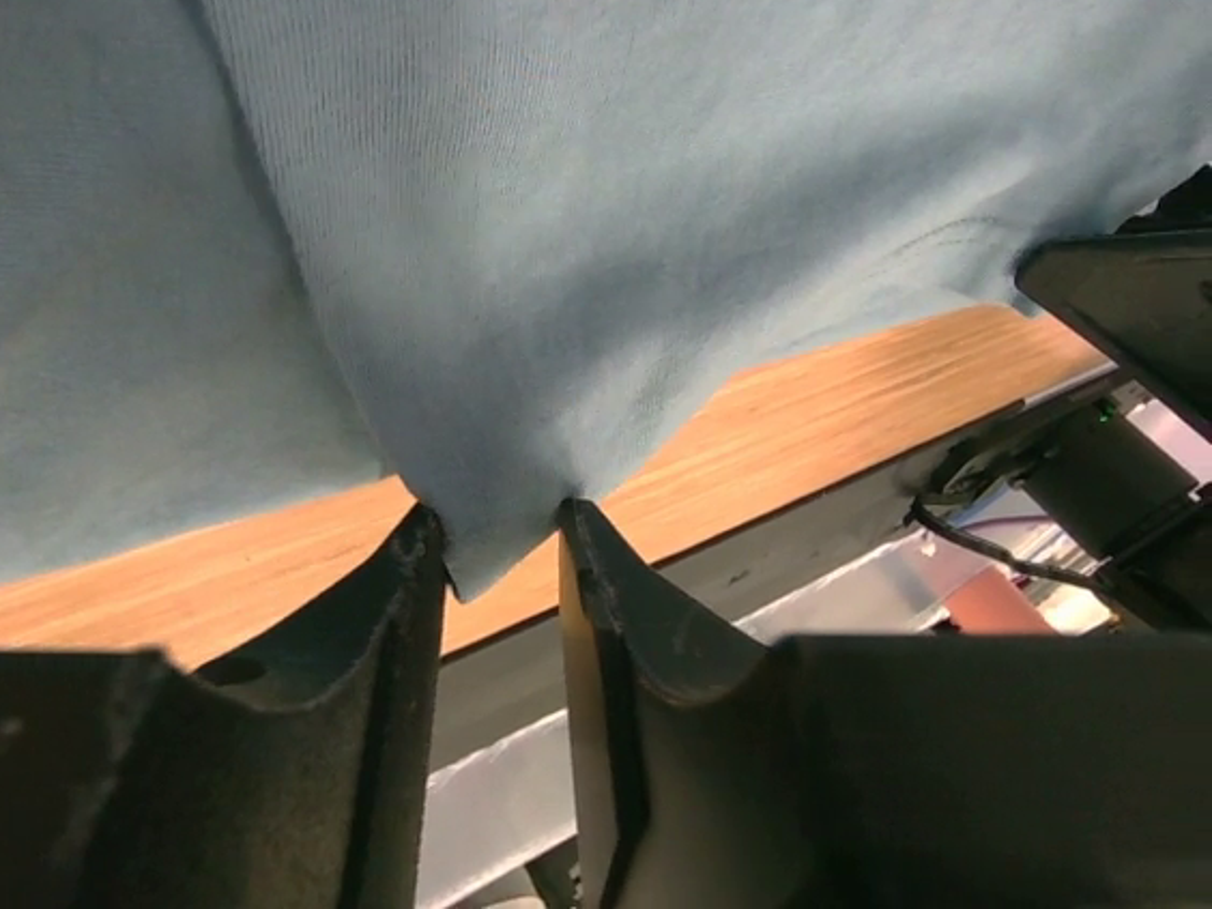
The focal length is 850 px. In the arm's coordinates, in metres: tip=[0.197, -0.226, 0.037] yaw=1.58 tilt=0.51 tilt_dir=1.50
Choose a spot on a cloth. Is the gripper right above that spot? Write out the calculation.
Cloth: pixel (258, 190)
Spot straight below the gripper: (507, 501)
Error right in the picture ≈ -0.024 m
Error up in the picture ≈ 0.067 m
Picture right, in the arm's axes = (cos(yaw), sin(yaw)) = (cos(1.58), sin(1.58)) = (-0.009, 1.000)
Picture up, in the arm's axes = (-sin(yaw), cos(yaw)) = (-1.000, -0.009)
Move = error right × picture right + error up × picture up = -0.024 × (-0.009, 1.000) + 0.067 × (-1.000, -0.009) = (-0.067, -0.025) m
Goal = tip + move = (0.197, -0.226) + (-0.067, -0.025) = (0.130, -0.251) m
Distance to move = √((-0.067)² + (-0.025)²) = 0.072 m
Lined up (within 0.02 m)? 0.072 ≥ 0.02, so no
